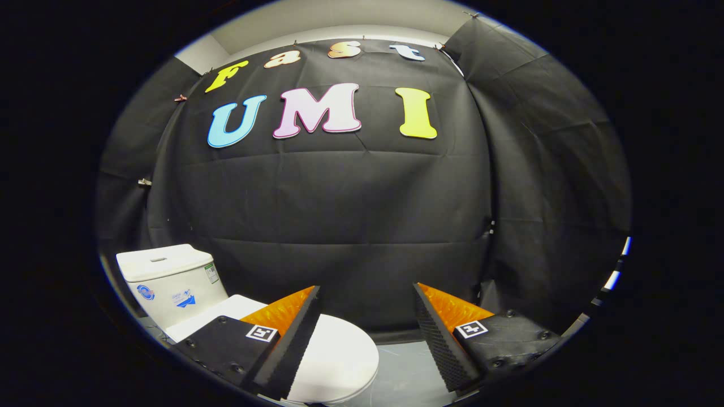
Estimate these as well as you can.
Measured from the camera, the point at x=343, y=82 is 66cm away.
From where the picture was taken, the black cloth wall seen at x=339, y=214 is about 66cm away.
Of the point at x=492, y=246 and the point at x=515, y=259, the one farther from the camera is the point at x=492, y=246.
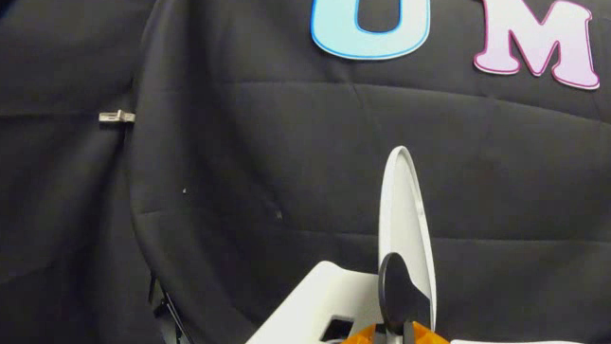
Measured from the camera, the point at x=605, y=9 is 46cm away.
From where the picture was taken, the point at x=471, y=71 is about 63cm away.
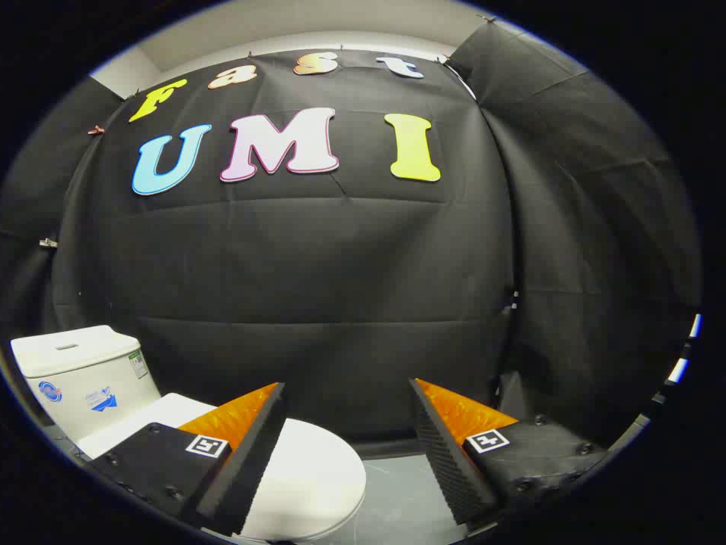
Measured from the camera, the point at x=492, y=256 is 73cm away.
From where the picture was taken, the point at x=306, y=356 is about 63cm away.
